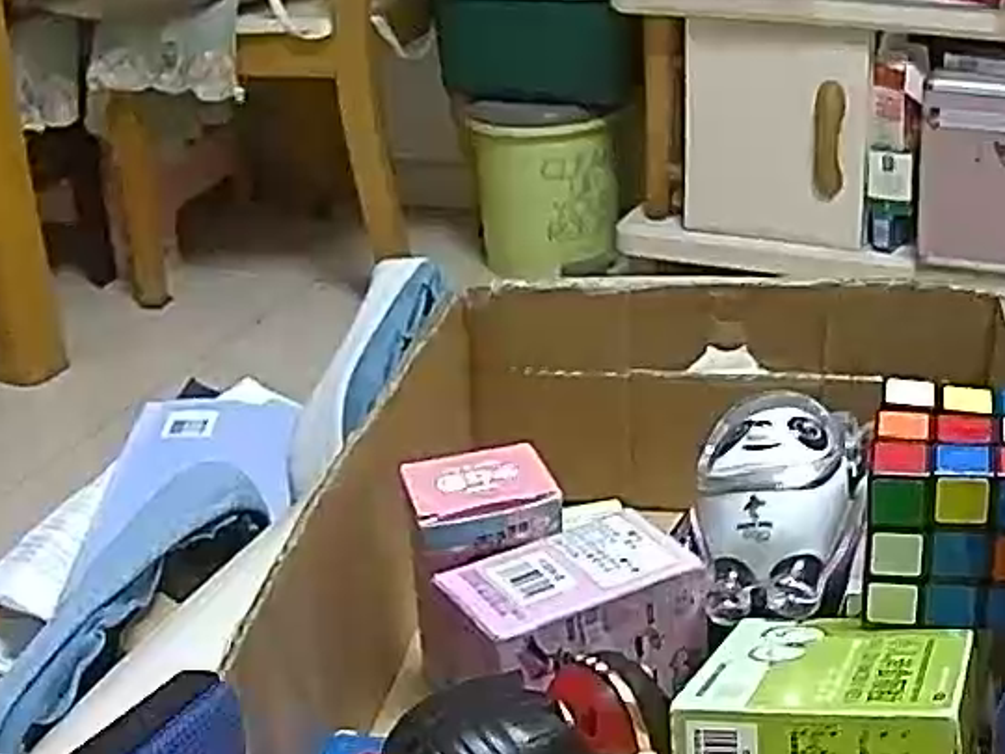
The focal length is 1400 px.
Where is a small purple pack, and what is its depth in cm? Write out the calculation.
Pixel: (613, 579)
Endpoints: (436, 590), (701, 604)
Span in pixels = √((701 - 436)² + (604 - 590)²) = 265 px
True span ≈ 7.5 cm
Distance from the camera = focal length · true span / span in pixels = 1400 · 7.5 / 265 = 39.6 cm
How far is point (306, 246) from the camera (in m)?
2.03
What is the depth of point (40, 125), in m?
1.69
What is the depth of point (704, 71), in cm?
164.6
